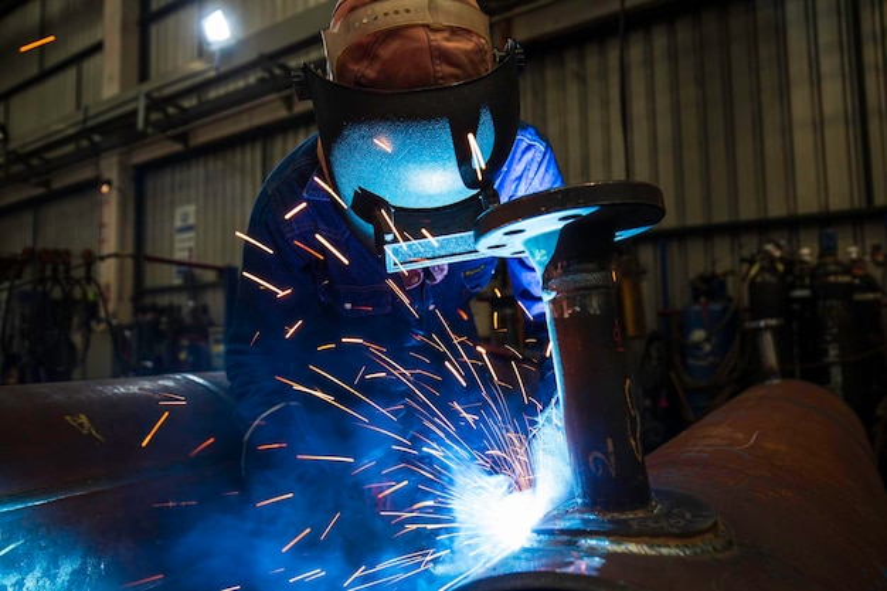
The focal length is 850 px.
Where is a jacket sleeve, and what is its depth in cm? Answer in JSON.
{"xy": [268, 316], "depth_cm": 142.0}
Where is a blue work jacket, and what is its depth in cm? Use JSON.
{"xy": [353, 291], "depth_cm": 146.0}
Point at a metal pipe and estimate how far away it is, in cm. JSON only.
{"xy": [600, 367], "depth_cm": 90.8}
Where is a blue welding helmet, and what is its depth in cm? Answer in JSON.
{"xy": [418, 158], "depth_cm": 114.6}
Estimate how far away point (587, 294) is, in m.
0.908
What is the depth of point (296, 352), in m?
1.467
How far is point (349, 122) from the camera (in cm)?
115.6
